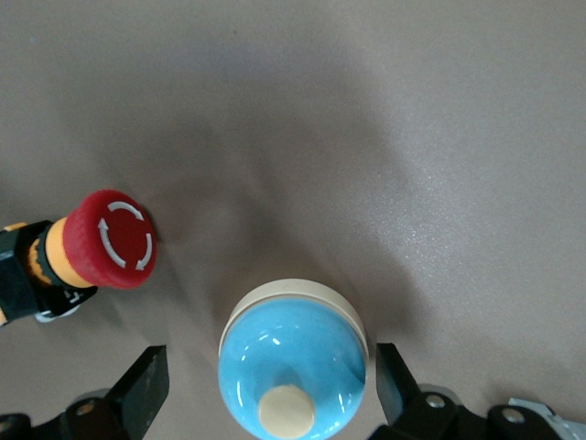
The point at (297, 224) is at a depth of 147 millimeters.
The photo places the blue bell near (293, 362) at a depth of 122 millimeters.
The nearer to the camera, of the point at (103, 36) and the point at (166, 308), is the point at (103, 36).
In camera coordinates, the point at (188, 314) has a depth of 159 millimeters.
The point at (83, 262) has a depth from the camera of 119 millimeters.
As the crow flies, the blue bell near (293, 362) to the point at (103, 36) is 142 millimeters.
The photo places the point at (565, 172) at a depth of 136 millimeters.
